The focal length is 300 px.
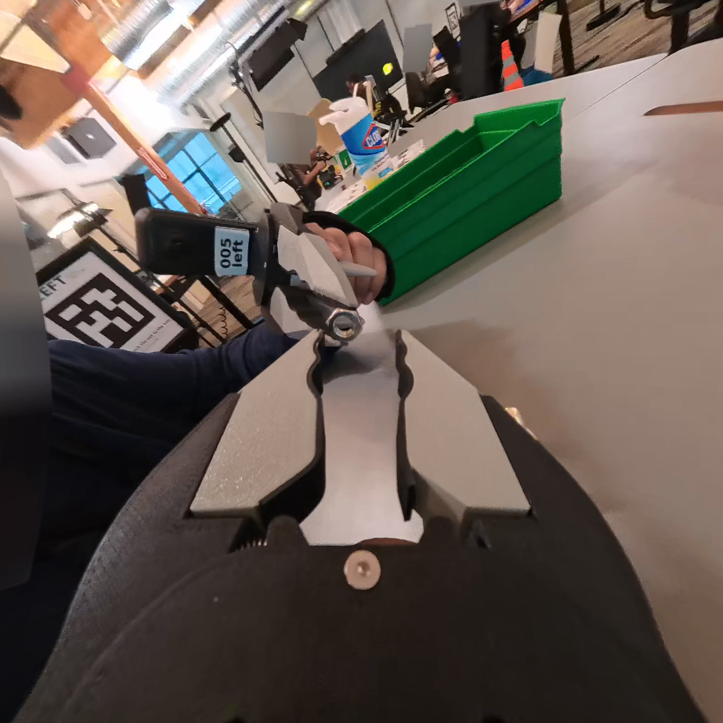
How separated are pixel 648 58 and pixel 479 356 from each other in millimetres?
710

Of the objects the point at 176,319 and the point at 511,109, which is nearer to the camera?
the point at 511,109

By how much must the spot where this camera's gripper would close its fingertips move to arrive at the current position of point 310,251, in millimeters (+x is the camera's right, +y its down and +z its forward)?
(-29, -49, 23)

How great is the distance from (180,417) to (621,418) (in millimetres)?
458

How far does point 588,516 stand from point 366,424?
24.1 cm

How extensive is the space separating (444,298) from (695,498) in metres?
0.272

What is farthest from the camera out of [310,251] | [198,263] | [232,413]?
[198,263]

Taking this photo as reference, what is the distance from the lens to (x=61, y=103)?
3.663 meters

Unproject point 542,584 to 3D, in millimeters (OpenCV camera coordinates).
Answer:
(29, 35, 48)

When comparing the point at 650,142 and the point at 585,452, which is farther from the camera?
the point at 650,142

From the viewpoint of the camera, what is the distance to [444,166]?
0.512 m

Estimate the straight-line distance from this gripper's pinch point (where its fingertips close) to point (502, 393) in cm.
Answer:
14.8

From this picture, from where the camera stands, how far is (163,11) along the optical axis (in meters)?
3.087

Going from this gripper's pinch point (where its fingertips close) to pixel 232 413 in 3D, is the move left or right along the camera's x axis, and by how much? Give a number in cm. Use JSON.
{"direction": "left", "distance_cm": 3.6}

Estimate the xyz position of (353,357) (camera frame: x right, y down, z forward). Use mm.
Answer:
(-11, -6, 390)

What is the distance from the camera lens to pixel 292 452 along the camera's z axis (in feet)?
0.245

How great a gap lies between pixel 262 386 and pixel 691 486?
0.683 ft

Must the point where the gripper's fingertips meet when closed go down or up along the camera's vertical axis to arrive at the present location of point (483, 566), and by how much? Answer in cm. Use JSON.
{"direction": "down", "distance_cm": 4.8}

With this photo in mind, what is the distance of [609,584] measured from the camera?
5.2 cm

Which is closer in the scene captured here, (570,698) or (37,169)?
(570,698)

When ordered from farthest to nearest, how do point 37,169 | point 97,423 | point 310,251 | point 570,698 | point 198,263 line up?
point 37,169
point 97,423
point 198,263
point 310,251
point 570,698

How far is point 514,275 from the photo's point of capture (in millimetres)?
330

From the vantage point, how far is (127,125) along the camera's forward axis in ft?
12.873

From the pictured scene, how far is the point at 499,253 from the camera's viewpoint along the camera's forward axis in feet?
1.221

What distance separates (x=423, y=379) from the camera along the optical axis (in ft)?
0.330

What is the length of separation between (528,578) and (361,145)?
84.6 cm

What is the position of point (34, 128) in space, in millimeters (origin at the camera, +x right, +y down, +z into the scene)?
(-4033, -2876, 3745)
